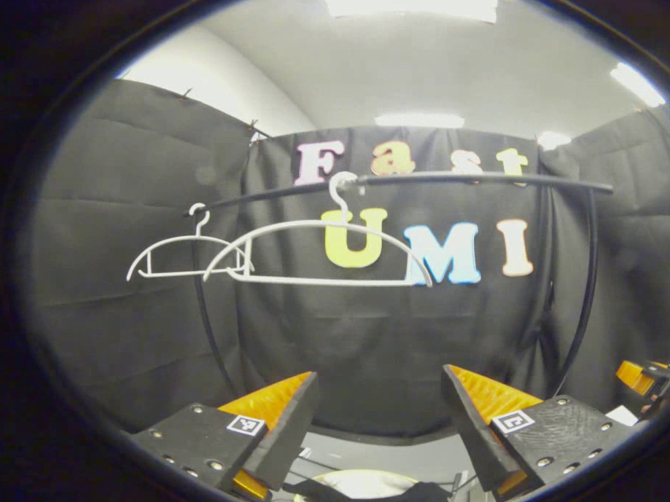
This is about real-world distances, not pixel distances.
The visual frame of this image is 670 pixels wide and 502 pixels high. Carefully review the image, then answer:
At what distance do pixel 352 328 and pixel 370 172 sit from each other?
0.90 meters

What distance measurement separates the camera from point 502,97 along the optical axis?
141.9 centimetres

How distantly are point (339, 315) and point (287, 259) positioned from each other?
408 mm

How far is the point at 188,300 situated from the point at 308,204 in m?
0.83

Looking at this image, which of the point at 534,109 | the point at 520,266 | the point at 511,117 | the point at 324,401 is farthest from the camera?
the point at 511,117

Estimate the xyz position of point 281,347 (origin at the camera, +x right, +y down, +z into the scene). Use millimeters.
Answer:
(-315, 591, 1156)

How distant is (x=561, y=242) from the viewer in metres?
0.75

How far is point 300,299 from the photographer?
3.692 ft

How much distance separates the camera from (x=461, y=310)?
0.94 m

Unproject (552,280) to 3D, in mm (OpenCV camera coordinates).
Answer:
(1088, 169, 785)

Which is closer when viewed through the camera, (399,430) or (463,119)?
(399,430)

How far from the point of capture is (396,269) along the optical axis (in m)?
1.03

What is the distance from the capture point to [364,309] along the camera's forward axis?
3.443ft

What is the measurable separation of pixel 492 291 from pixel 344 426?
4.161 feet

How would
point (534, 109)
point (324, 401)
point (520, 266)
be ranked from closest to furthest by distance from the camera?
point (520, 266)
point (324, 401)
point (534, 109)

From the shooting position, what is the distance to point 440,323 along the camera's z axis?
965mm

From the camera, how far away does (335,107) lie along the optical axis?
233.2 centimetres

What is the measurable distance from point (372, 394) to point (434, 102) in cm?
304.2

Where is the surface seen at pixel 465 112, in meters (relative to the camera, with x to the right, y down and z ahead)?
(1.386, -1.843, 1.908)

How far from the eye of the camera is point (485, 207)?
94.4cm

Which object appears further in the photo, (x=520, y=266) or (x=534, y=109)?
(x=534, y=109)

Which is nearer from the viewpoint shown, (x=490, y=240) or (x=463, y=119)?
(x=490, y=240)

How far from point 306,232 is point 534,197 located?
1.24 meters
